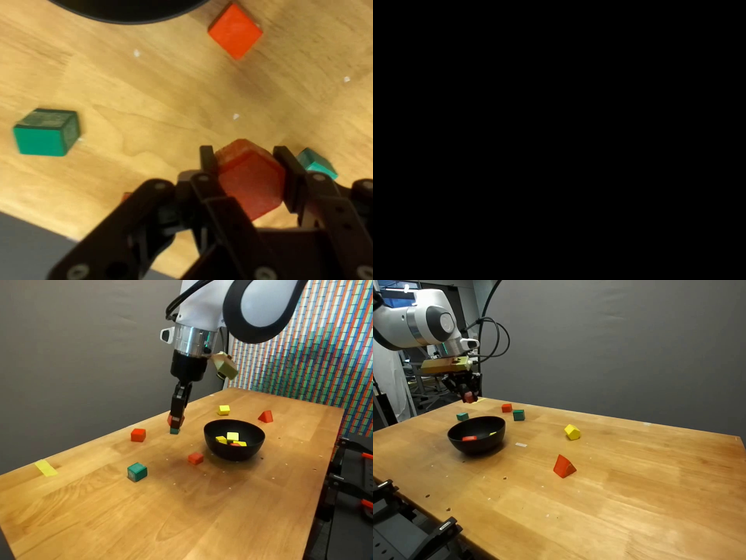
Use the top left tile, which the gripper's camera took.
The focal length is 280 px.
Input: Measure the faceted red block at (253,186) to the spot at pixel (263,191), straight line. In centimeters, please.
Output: 0.6 cm
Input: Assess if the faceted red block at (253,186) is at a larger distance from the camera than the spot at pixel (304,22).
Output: no
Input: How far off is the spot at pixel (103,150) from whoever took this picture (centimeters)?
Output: 29.5 cm
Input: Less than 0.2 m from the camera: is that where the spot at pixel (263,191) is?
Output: yes
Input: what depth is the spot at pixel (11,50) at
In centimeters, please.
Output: 24.7 cm
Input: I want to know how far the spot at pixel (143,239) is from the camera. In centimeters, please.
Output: 10.2 cm
